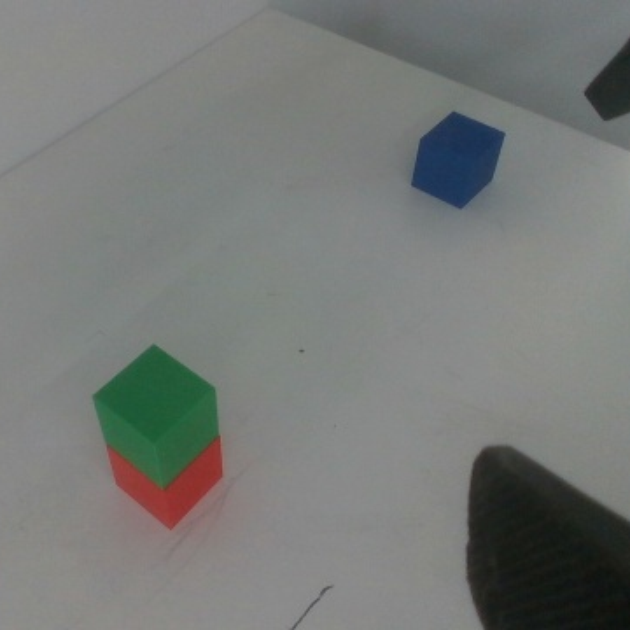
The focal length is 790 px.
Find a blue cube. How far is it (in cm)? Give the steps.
Pixel: (459, 147)
Opposite edges: (440, 197), (473, 119)
Size in pixels = sqrt((473 - 440)^2 + (197 - 119)^2) = 85 px
Actual size ≈ 7.0 cm
Depth = focal length * actual size / size in pixels = 790 * 7.0 / 85 = 65.1 cm
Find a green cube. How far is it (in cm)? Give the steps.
Pixel: (156, 403)
Opposite edges: (119, 375), (198, 454)
Size in pixels = sqrt((198 - 119)^2 + (454 - 375)^2) = 112 px
Actual size ≈ 6.9 cm
Depth = focal length * actual size / size in pixels = 790 * 6.9 / 112 = 48.7 cm
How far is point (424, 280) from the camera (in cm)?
64.1
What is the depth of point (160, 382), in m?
0.456
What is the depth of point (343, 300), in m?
0.639
